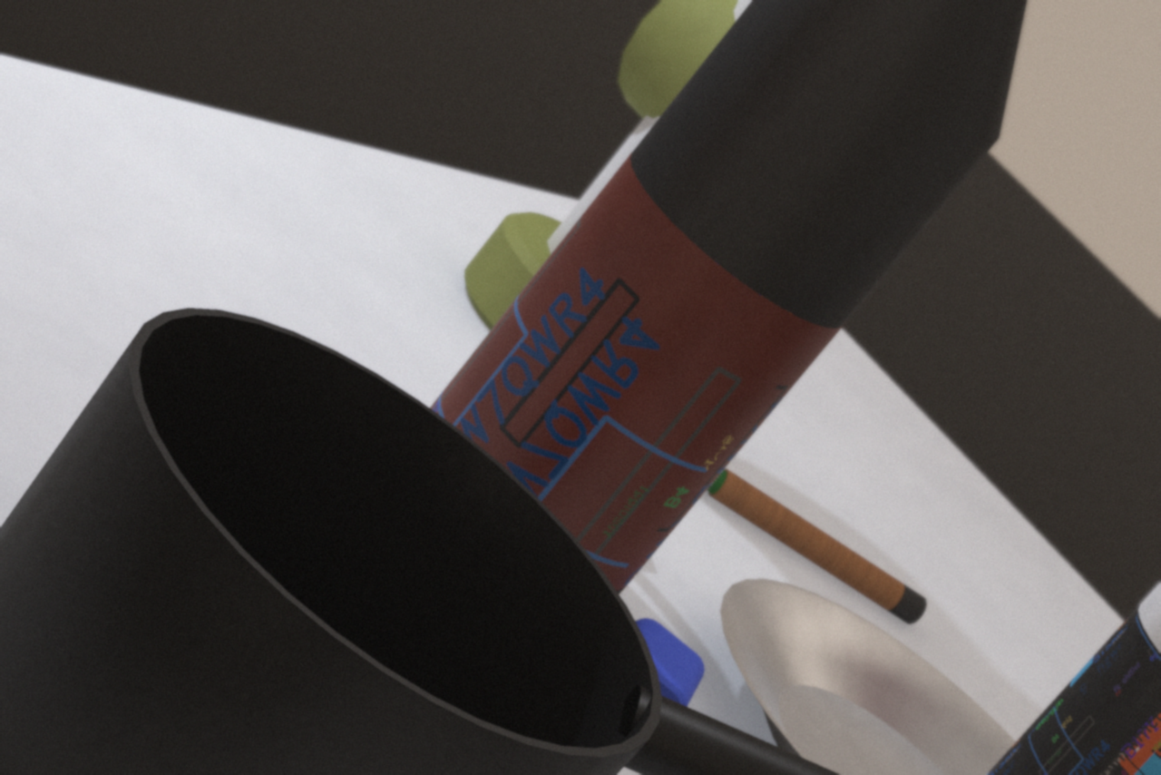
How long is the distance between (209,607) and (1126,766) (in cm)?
34.5

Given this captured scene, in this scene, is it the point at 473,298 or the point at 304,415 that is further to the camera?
the point at 473,298

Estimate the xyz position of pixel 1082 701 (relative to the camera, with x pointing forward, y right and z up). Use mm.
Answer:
(1024, 156, -98)

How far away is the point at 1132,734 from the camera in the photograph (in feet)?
3.301

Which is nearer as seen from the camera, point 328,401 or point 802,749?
point 328,401

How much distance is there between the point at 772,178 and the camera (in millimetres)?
1005

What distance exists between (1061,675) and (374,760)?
72.1cm

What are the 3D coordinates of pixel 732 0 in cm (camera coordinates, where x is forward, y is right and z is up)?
(131.1, 6.1, 15.4)

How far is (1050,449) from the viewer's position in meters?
4.532

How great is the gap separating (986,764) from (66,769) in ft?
1.771

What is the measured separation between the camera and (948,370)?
177.74 inches

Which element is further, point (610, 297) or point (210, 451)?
point (610, 297)

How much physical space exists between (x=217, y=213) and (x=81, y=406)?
0.737 feet

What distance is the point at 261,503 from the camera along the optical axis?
0.940 meters

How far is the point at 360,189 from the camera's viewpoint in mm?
1370

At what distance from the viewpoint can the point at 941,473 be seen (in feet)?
5.232

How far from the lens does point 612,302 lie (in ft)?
3.372
